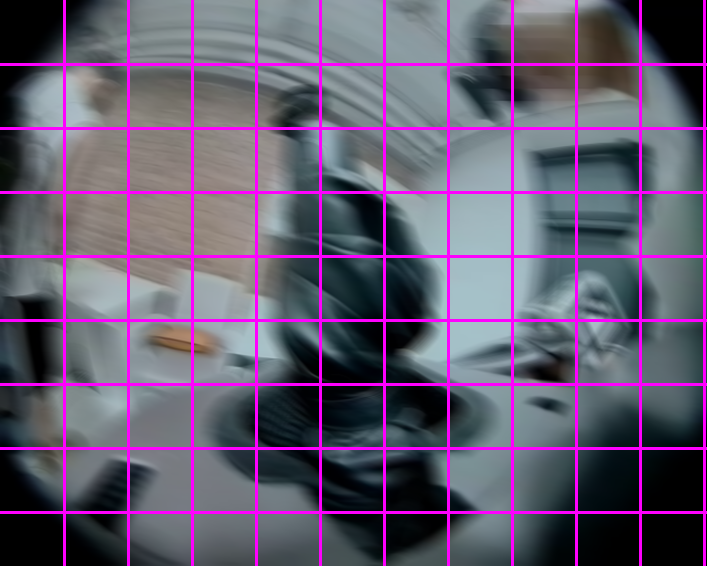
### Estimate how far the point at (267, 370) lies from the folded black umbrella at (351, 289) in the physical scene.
Measured point to point, the folded black umbrella at (351, 289) and the point at (267, 370) are 2.7 inches apart.

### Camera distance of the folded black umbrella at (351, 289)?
From the viewpoint of this photo, the folded black umbrella at (351, 289) is 2.8 inches away.

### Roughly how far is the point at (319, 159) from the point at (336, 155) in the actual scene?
The Euclidean distance from the point at (319, 159) to the point at (336, 155) measures 0.4 inches.

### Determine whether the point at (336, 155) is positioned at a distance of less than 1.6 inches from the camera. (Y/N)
N.

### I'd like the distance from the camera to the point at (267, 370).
The photo places the point at (267, 370) at a depth of 3.3 inches.

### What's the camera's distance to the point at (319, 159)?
The camera is separated from the point at (319, 159) by 3.1 inches.

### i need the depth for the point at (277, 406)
The distance between the camera and the point at (277, 406) comes out to 2.8 inches.

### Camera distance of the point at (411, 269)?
The point at (411, 269) has a depth from the camera of 3.2 inches.

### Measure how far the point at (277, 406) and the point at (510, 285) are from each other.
The segment joining the point at (277, 406) and the point at (510, 285) has a length of 51.5 inches.

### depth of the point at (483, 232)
The point at (483, 232) lies at roughly 42.1 inches from the camera.

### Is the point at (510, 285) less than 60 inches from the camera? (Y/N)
Y.

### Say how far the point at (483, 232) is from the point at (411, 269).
The distance of the point at (483, 232) from the point at (411, 269) is about 55.4 inches.

